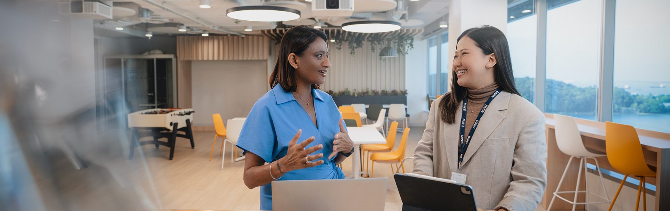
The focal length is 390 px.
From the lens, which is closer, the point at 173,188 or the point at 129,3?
the point at 173,188

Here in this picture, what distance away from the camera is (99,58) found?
34.9 inches

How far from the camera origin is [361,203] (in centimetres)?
77

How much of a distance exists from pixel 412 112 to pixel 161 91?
21.4 ft

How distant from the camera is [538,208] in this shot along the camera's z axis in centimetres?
367

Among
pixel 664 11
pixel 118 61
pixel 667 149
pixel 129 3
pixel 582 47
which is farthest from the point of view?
pixel 129 3

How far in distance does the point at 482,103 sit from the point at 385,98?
8.93 metres

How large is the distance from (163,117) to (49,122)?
553 cm

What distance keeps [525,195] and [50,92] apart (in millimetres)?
1099

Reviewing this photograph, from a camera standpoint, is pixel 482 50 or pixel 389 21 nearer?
pixel 482 50

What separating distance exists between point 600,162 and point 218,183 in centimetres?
383

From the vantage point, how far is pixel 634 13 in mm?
3248

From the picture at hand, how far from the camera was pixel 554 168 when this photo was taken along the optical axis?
368 cm

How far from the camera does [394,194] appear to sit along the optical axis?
13.1 feet

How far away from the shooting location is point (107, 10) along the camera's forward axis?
217 centimetres

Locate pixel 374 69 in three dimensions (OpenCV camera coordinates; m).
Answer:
(1.04, -0.96, 10.50)

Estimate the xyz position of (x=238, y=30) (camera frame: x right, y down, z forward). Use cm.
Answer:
(-220, -170, 887)

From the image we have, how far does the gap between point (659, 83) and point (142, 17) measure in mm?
6274

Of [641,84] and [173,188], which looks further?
[173,188]

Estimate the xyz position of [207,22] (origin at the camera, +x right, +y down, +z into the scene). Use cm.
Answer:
(-243, -157, 739)

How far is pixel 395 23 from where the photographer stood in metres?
4.82

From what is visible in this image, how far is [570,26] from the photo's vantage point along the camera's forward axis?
4151mm

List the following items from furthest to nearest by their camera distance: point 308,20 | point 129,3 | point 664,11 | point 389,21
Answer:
1. point 308,20
2. point 129,3
3. point 389,21
4. point 664,11
